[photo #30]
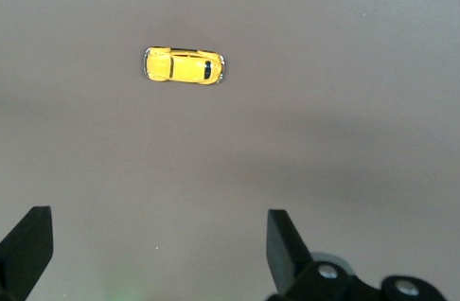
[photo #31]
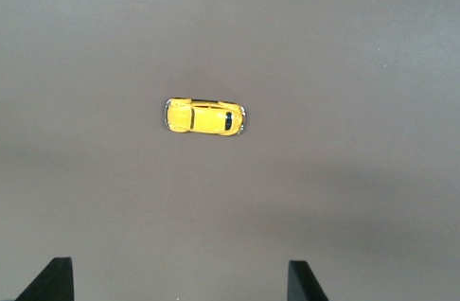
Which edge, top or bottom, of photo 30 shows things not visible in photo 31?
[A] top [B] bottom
B
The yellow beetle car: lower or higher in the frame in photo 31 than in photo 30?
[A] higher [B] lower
B
